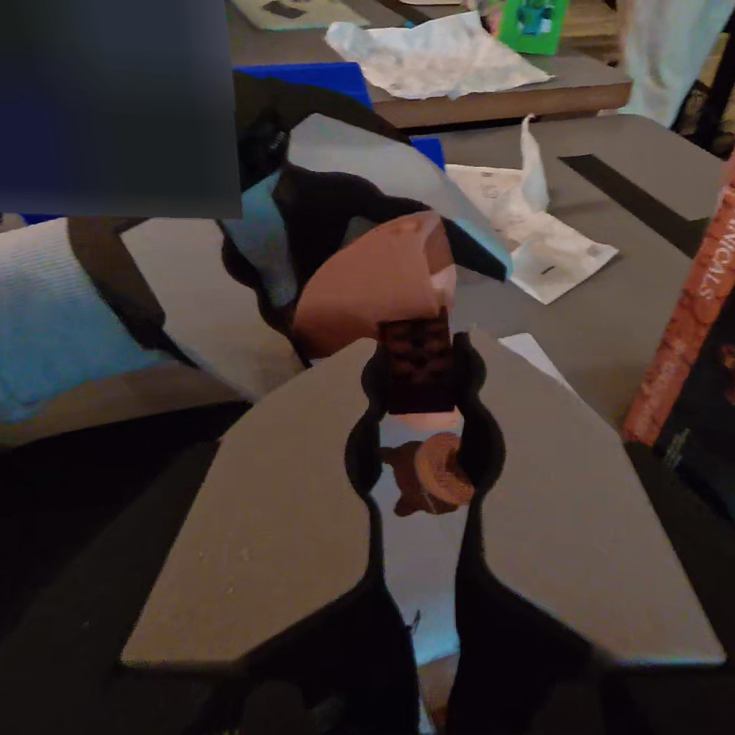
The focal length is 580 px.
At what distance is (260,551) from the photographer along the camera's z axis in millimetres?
76

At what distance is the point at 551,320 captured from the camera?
0.441m

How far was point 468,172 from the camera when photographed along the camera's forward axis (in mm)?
583

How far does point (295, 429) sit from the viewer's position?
9.7cm

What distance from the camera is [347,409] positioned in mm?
101

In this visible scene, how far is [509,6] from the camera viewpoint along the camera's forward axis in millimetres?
791

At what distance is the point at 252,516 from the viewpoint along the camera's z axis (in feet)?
0.267

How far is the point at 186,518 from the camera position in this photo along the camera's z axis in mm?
83

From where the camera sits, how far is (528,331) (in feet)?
1.410
